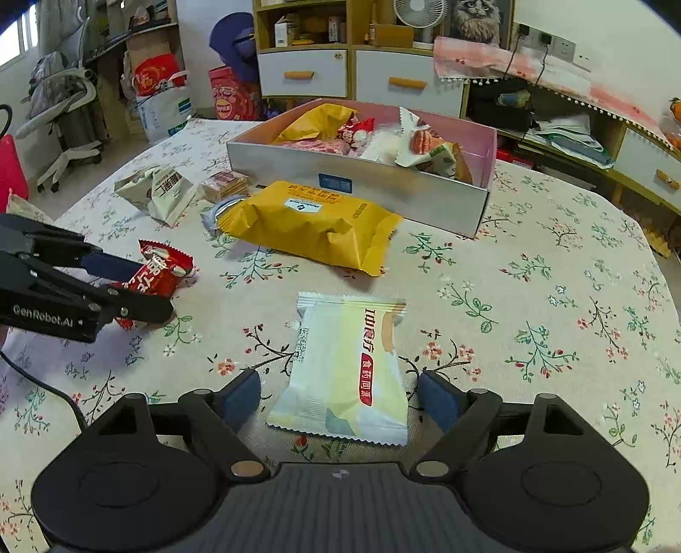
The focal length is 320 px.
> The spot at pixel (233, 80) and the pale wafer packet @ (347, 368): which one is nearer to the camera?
pale wafer packet @ (347, 368)
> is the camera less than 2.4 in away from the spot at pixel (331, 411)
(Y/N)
N
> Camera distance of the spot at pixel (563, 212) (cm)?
27.8
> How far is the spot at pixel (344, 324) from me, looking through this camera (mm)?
152
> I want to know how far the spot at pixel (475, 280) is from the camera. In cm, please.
20.9
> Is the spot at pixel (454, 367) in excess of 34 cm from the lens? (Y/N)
N
